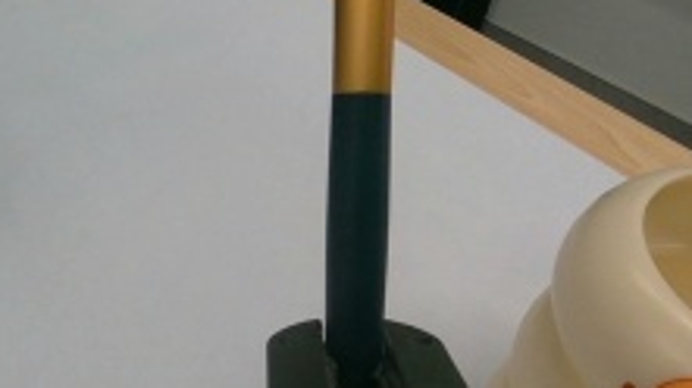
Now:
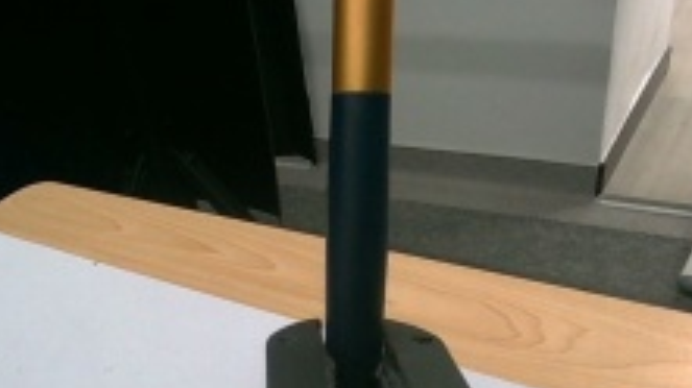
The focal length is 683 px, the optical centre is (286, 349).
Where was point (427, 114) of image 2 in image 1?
[611, 39]
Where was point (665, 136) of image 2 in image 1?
out of view
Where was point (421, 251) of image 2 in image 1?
hidden
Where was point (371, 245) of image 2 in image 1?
on the gripper
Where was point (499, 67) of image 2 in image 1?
out of view
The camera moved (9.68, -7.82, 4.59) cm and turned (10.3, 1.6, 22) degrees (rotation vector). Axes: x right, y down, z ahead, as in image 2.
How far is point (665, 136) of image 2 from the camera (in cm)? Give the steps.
Match in image 1: out of view, so can't triangulate
Estimated depth ≈ 171.4 cm
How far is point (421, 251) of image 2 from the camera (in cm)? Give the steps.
Match in image 1: hidden, so can't triangulate
Estimated depth ≈ 154.5 cm
